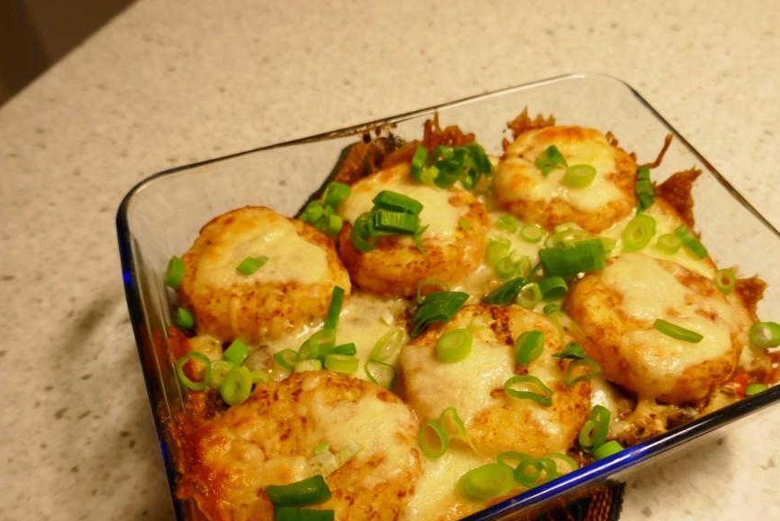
The camera's distance to the melted cheese topping near [671, 307] comes out to 29.3cm.
Between the green onion garnish near [573, 258] and the browned potato patty near [287, 457], the lens is nearest to the browned potato patty.
Comparing point [249, 438] with point [728, 209], the nearer to the camera is point [249, 438].
The depth of point [12, 503] is 30.3cm.
A straight line from the melted cheese topping near [671, 307] to the browned potato patty near [287, 457] would be 14.4cm long.
The camera is separated from point [274, 162] by 34.2cm.
Between point [274, 162] and the green onion garnish near [573, 258], the distance is 13.1cm.
